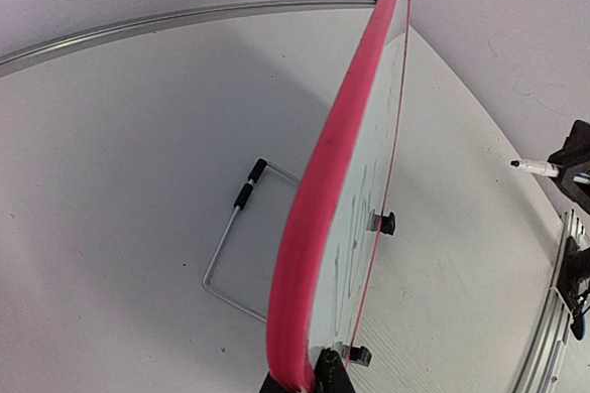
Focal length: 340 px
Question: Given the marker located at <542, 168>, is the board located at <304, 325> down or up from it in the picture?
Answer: Down.

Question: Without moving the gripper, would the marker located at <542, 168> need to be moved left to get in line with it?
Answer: Yep.

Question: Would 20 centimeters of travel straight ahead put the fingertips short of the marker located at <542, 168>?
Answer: Nope.

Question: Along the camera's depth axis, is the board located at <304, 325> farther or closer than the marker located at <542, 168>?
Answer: Closer.

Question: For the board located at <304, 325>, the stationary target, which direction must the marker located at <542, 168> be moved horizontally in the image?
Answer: Left.

